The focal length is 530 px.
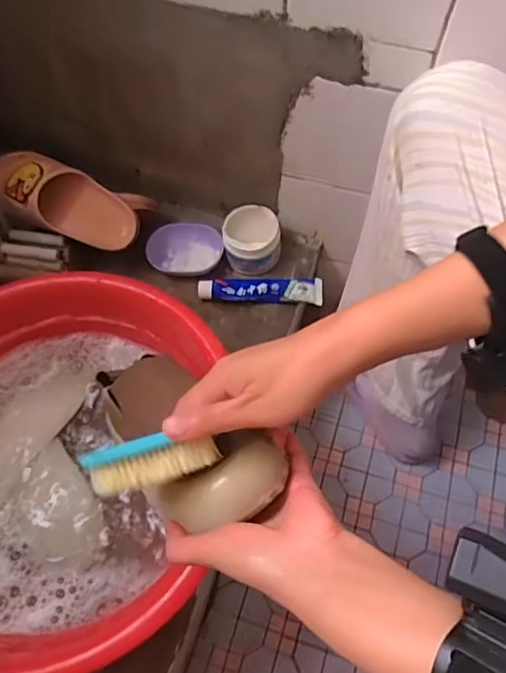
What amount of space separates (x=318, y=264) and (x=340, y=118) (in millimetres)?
265

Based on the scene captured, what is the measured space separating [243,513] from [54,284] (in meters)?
0.368

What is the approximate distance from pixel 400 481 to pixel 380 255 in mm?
370

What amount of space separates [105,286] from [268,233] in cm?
24.4

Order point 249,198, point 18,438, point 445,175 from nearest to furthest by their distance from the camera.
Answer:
point 445,175 → point 18,438 → point 249,198

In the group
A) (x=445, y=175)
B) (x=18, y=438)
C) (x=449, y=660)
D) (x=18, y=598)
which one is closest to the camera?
(x=449, y=660)

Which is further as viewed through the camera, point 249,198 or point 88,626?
point 249,198

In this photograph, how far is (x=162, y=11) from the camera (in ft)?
1.803

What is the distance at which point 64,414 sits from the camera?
0.610 meters

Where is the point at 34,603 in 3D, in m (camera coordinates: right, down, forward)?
(-0.211, 0.258, 0.513)

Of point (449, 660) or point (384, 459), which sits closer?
point (449, 660)

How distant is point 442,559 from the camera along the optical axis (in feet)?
2.405

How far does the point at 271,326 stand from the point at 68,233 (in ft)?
0.953

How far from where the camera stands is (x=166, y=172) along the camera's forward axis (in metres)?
0.743

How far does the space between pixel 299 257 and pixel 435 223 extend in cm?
33.1

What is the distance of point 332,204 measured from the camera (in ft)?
2.333

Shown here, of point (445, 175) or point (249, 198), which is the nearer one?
point (445, 175)

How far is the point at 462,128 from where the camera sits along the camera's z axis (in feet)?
1.471

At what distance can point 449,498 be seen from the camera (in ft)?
2.532

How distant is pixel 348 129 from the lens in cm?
60.3

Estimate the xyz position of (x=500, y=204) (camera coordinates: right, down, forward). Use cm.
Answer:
(20.6, -11.0, 44.7)

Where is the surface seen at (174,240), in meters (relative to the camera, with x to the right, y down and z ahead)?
(-0.112, -0.136, 0.760)

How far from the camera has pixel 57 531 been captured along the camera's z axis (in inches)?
21.47
